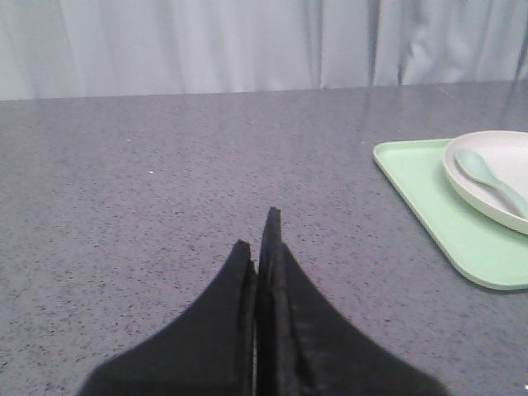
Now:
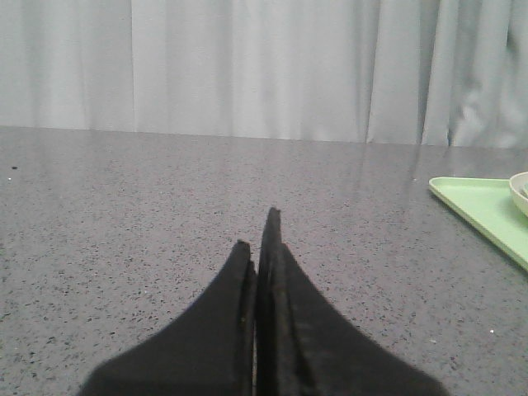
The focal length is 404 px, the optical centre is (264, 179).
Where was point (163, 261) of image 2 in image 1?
[131, 281]
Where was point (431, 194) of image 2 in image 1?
[374, 160]
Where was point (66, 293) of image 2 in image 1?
[49, 332]
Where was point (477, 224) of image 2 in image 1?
[408, 202]
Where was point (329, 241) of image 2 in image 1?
hidden
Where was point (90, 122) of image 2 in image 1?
[32, 90]
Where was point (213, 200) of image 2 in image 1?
[171, 193]
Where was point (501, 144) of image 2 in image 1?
[448, 79]
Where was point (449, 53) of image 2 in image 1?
out of view
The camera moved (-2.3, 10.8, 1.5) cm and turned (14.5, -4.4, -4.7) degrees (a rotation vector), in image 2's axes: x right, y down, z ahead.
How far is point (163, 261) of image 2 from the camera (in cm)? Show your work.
In image 1: (131, 281)
Lens distortion: small
With the camera's turn undone = (131, 281) rotated by (-14.5, 4.4, 4.7) degrees = (141, 384)
Parallax in y = 384 − 261 = 123 px
Pixels from centre = 384 − 179 = 205 px
Depth = (focal length × move down − pixels from centre × move ahead) ÷ parallax = (404 × 10.8 − 205 × 1.5) ÷ 123 = (4363.2 − 307.5) ÷ 123 = 4055.7 ÷ 123 = 33.0 cm
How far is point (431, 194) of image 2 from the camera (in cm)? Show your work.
In image 1: (374, 160)
Lens distortion: small
With the camera's turn undone = (374, 160) rotated by (-14.5, 4.4, 4.7) degrees = (408, 275)
Parallax in y = 275 − 194 = 81 px
Pixels from centre = 275 − 179 = 96 px
Depth = (focal length × move down − pixels from centre × move ahead) ÷ parallax = (404 × 10.8 − 96 × 1.5) ÷ 81 = (4363.2 − 144) ÷ 81 = 4219.2 ÷ 81 = 52.1 cm
